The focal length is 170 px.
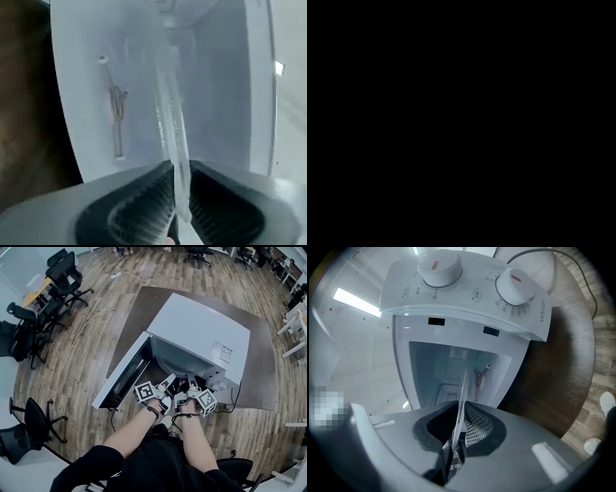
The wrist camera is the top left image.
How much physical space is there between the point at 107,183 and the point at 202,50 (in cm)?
34.5

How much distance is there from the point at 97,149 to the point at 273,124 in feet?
0.669

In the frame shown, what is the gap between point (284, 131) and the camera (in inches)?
131.70

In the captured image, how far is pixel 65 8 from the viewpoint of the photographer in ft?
0.473

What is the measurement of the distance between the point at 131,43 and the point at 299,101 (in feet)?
12.579

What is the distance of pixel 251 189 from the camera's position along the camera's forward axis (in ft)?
0.241

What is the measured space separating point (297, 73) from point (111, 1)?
12.960 feet

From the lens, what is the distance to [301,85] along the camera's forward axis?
8.657 ft

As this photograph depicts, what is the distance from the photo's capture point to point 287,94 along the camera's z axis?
10.086ft

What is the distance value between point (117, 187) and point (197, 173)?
46 millimetres

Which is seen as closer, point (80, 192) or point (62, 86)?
point (80, 192)

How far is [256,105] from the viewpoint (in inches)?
6.76

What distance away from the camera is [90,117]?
185mm

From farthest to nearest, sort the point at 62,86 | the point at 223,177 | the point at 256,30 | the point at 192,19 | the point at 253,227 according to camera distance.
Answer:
the point at 192,19, the point at 62,86, the point at 256,30, the point at 223,177, the point at 253,227

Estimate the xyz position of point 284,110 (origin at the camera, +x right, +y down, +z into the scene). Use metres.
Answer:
(2.916, -0.140, 3.260)

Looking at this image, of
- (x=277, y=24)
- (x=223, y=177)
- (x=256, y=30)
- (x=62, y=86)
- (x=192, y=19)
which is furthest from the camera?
(x=277, y=24)

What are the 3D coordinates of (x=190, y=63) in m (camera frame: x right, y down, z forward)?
(0.091, -0.144, 0.402)

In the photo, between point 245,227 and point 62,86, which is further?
point 62,86

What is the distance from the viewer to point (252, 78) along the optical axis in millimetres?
161

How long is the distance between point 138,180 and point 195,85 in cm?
36.4

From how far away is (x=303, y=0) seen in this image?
6.494ft

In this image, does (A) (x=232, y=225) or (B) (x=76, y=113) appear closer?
(A) (x=232, y=225)

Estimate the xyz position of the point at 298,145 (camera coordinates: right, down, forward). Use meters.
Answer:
(2.966, 0.650, 2.964)
